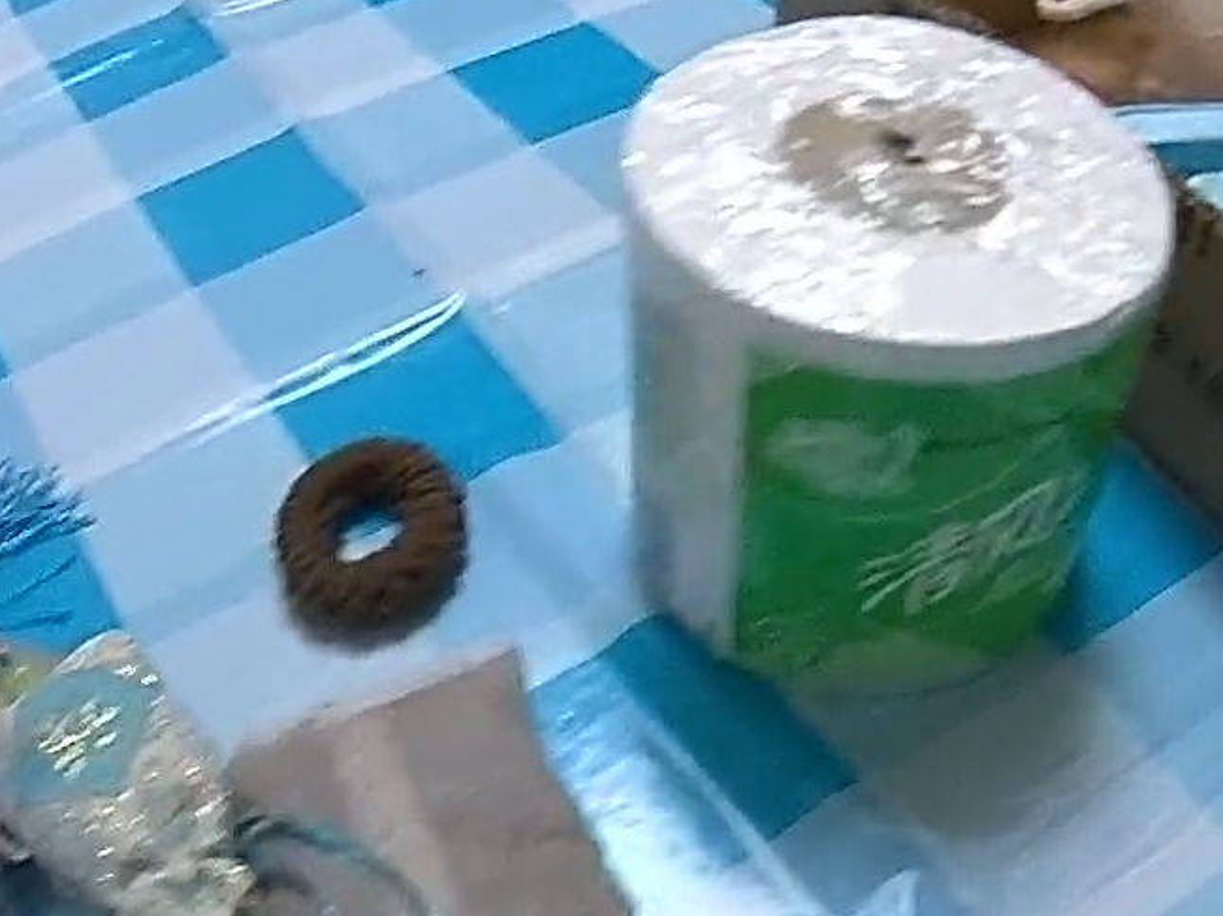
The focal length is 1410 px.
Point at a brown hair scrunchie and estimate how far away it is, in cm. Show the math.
Location: (392, 589)
Edges: (275, 539), (465, 539)
Span in the image = 465 - 275 = 190 px
Real span ≈ 4.2 cm
Distance = focal length * real span / span in the image = 1410 * 4.2 / 190 = 31.2 cm
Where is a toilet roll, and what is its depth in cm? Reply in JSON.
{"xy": [894, 241], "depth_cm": 21.6}
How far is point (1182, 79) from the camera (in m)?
0.336
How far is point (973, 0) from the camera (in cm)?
38.6
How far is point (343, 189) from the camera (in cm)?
39.9
